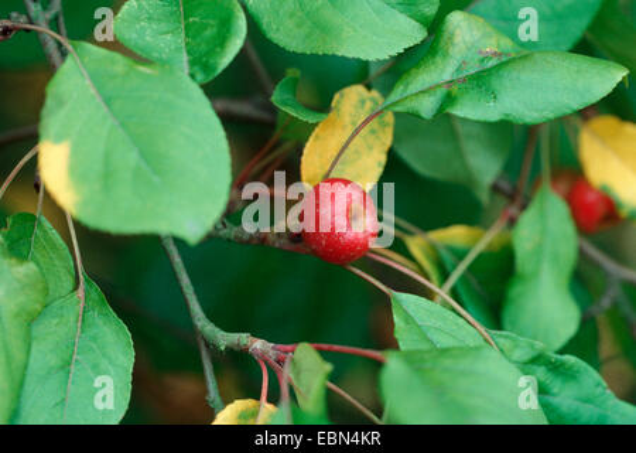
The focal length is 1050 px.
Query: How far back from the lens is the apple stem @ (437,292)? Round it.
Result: About 27 centimetres.
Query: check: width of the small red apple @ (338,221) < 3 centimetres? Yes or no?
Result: Yes.
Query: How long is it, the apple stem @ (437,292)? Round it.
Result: About 4 centimetres.
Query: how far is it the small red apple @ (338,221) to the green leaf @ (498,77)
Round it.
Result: About 5 centimetres.
